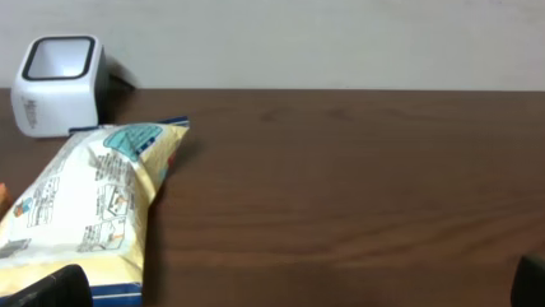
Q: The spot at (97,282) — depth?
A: 26.8 centimetres
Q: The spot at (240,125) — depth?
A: 51.8 centimetres
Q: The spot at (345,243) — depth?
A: 33.9 centimetres
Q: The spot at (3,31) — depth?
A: 57.2 centimetres
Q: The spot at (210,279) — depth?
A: 31.0 centimetres
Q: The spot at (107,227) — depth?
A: 30.3 centimetres
